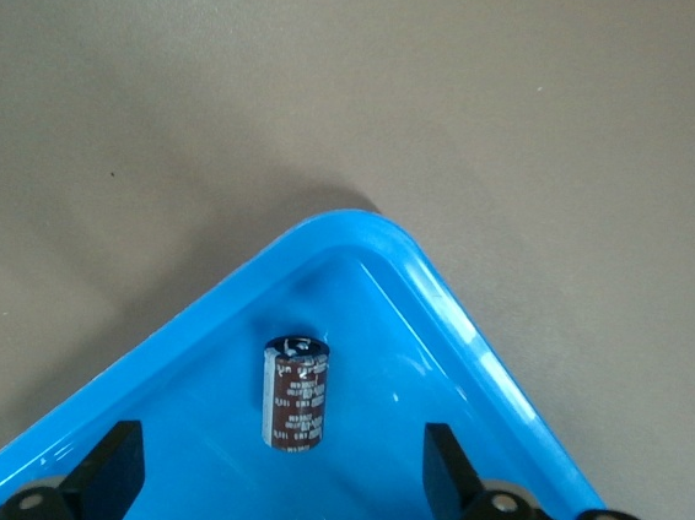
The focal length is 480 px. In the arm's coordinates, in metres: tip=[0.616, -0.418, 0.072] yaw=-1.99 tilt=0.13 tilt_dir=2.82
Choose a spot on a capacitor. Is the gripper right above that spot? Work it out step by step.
Capacitor: pixel (295, 394)
Spot straight below the gripper: (288, 389)
Gap right in the picture: about 0.003 m
Gap up in the picture: about -0.003 m
Picture right, in the arm's axes = (cos(yaw), sin(yaw)) = (cos(-1.99), sin(-1.99)) = (-0.407, -0.913)
Picture up, in the arm's axes = (-sin(yaw), cos(yaw)) = (0.913, -0.407)
Move = gap right * picture right + gap up * picture up = 0.003 * (-0.407, -0.913) + (-0.003) * (0.913, -0.407) = (-0.004, -0.002) m
Target = tip + move = (0.616, -0.418) + (-0.004, -0.002) = (0.612, -0.420) m
Length of the move = sqrt((-0.004)^2 + (-0.002)^2) = 0.004 m
Lined up (within 0.02 m)? 0.004 < 0.02, so yes
